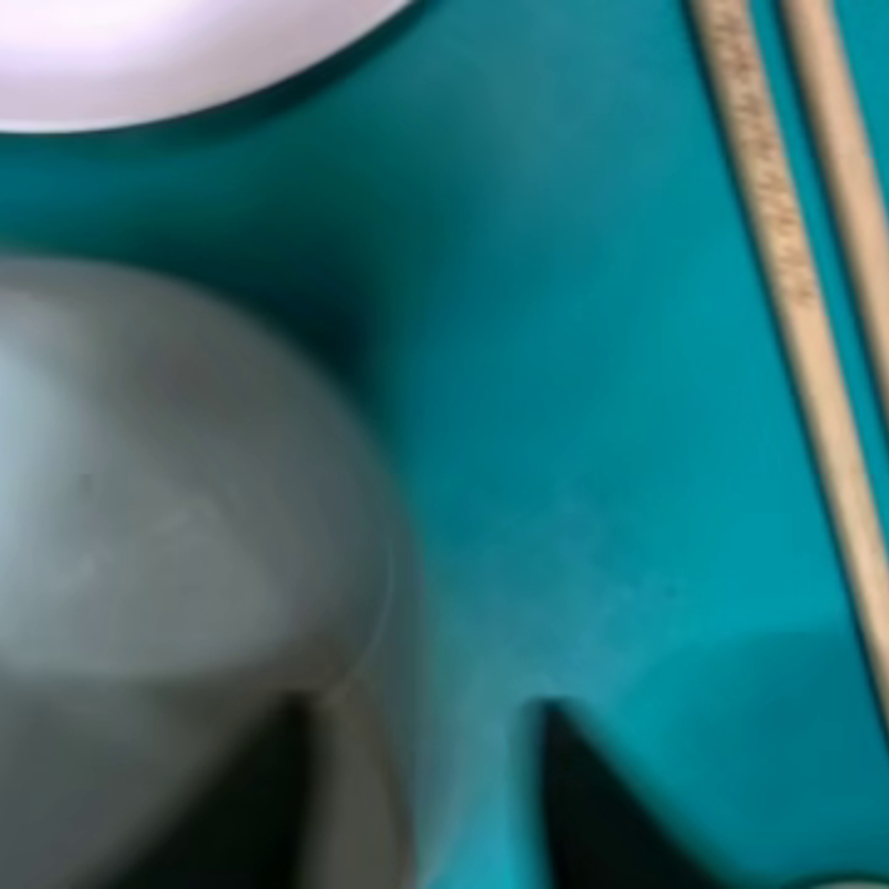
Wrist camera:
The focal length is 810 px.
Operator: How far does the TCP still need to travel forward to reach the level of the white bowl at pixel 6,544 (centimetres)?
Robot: The approach depth from the fingertips to the white bowl at pixel 6,544 is about 4.8 cm.
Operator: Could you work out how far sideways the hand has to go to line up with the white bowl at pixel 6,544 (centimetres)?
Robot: Lining my fingers up with the white bowl at pixel 6,544 takes a sideways move of 7.4 cm to the left.
